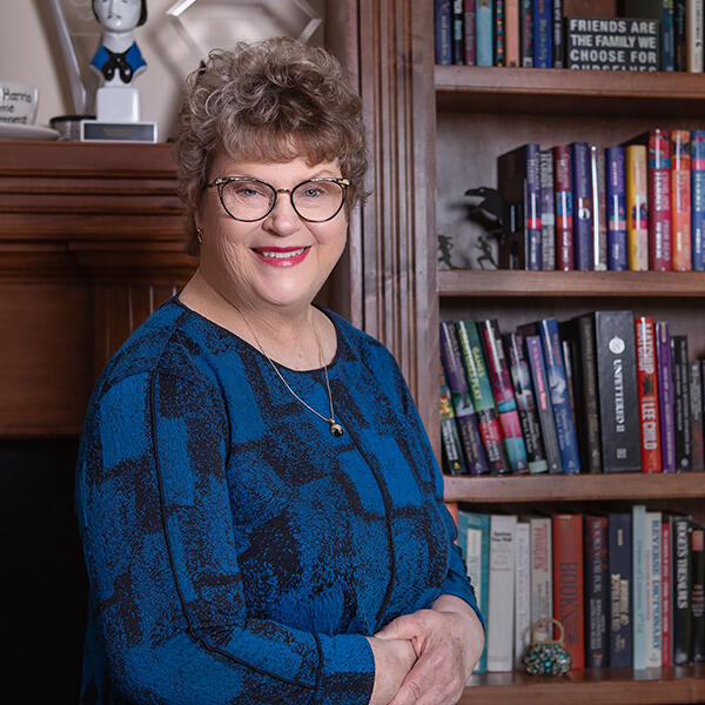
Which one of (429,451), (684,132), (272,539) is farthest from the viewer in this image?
(684,132)

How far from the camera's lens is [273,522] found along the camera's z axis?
1.04m

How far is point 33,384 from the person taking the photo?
1783 millimetres

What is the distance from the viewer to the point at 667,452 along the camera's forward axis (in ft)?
6.42

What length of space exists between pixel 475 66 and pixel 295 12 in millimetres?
460

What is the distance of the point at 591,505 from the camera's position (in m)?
2.13

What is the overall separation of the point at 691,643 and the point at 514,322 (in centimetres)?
81

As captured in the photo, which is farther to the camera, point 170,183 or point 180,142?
point 170,183

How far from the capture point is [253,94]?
43.6 inches

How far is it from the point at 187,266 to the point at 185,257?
33 millimetres

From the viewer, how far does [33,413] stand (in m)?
1.78

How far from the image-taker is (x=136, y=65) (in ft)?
5.59

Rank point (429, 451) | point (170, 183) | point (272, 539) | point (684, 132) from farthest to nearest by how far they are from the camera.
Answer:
point (684, 132), point (170, 183), point (429, 451), point (272, 539)

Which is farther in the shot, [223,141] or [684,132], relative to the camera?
[684,132]

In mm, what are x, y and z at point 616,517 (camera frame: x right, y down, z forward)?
(574, 359, 1974)

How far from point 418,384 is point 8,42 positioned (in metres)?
1.13

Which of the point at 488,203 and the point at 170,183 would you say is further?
the point at 488,203

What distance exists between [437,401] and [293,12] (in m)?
0.94

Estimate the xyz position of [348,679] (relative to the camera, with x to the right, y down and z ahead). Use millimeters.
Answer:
(-5, 362, 1003)

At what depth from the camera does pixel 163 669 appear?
95 cm

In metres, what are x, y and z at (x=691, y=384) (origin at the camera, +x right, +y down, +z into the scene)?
(0.75, 0.07, 2.00)

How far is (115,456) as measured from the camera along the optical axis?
3.21 ft

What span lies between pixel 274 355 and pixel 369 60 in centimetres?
81
